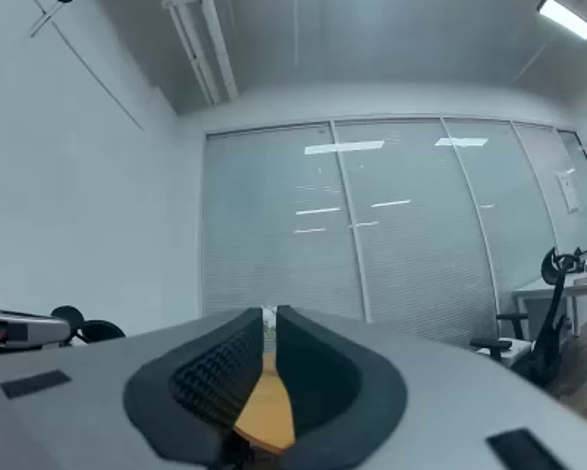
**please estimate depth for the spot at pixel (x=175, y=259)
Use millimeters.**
1434

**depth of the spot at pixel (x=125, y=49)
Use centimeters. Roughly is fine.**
90

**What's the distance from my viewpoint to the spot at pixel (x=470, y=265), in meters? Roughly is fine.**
1.51

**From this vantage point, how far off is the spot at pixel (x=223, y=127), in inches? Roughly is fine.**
65

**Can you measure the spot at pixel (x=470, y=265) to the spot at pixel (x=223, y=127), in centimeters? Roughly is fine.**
226

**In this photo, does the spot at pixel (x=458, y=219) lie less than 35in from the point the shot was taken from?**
No

